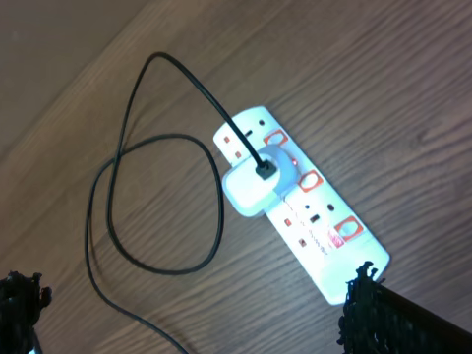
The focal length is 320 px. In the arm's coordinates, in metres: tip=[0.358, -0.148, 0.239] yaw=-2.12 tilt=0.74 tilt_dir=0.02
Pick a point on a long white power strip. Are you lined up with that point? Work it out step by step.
Long white power strip: pixel (331, 242)
Spot straight below the gripper: (302, 253)
Offset right in the image ≈ 0.026 m
Offset up in the image ≈ 0.011 m
Image right, in the arm's axes = (cos(yaw), sin(yaw)) = (cos(-2.12), sin(-2.12)) = (-0.522, -0.853)
Image up, in the arm's axes = (-sin(yaw), cos(yaw)) = (0.853, -0.522)
Move = offset right × image right + offset up × image up = 0.026 × (-0.522, -0.853) + 0.011 × (0.853, -0.522) = (-0.004, -0.028) m
Target = tip + move = (0.358, -0.148) + (-0.004, -0.028) = (0.354, -0.176) m
Distance to move = √((-0.004)² + (-0.028)²) = 0.028 m
Lined up (within 0.02 m)? 0.028 ≥ 0.02, so no
